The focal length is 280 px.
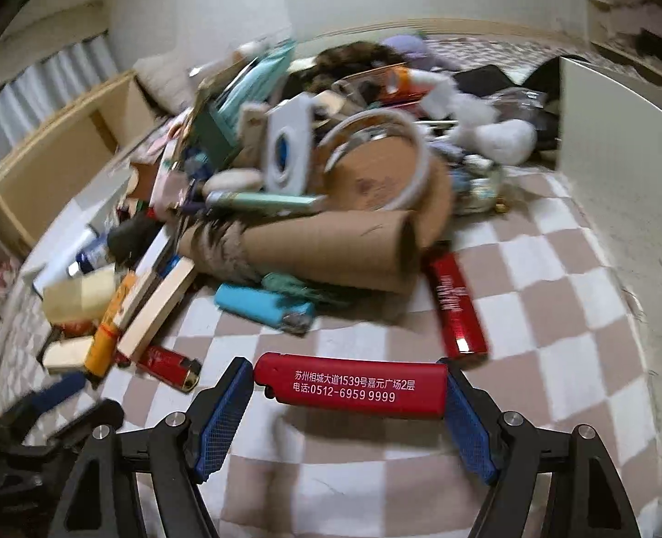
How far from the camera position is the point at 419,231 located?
15.6 cm

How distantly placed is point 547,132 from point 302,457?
306 millimetres

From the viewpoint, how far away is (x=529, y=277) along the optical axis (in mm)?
134

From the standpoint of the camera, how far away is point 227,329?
178mm

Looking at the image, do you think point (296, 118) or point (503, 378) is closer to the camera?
point (503, 378)

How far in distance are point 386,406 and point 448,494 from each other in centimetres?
5.0

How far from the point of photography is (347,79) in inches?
12.03

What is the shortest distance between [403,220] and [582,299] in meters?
0.114

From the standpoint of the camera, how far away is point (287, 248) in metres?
0.154

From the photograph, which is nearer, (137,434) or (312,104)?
(137,434)

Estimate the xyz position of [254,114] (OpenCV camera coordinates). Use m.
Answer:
(-0.060, -0.120, 0.192)

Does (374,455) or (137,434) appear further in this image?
(374,455)

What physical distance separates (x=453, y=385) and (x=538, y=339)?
6.5 cm

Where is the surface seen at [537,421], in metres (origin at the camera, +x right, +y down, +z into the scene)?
(0.089, 0.065, 0.086)

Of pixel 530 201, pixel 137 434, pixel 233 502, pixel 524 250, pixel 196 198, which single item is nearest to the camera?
pixel 137 434

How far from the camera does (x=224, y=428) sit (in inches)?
3.04

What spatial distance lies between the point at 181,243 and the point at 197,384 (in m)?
0.125

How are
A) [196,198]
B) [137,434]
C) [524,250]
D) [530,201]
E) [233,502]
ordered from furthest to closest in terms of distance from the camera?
[196,198]
[530,201]
[524,250]
[233,502]
[137,434]

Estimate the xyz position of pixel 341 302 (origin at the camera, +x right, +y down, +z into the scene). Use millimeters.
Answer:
(6, 19, 160)

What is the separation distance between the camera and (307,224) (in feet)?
0.496

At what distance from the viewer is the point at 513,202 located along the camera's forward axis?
176 millimetres

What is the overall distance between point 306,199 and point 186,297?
5.46 inches

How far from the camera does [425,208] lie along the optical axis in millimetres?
156
